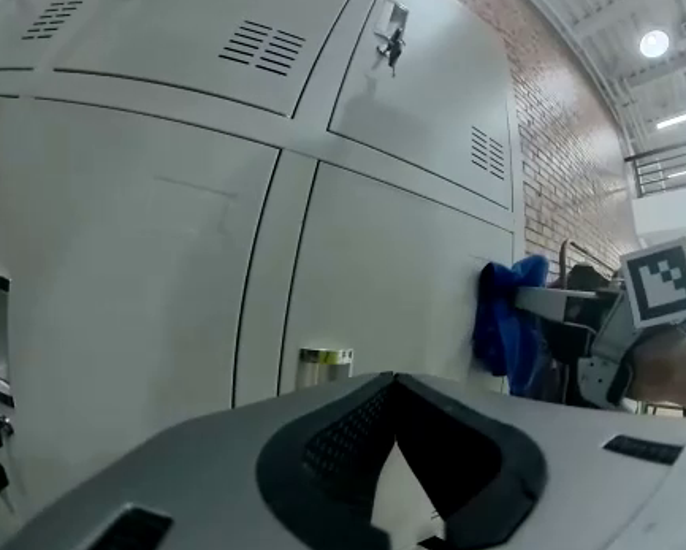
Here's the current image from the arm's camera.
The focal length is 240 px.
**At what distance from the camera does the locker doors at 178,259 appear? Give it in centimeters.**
15.6 cm

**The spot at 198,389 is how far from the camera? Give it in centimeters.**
15.7 cm

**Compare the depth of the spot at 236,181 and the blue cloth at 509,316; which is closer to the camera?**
the spot at 236,181

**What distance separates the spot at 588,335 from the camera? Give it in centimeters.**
14.2 cm

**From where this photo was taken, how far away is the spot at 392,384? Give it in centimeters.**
9.8 cm

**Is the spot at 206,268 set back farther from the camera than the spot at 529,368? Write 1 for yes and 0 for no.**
0

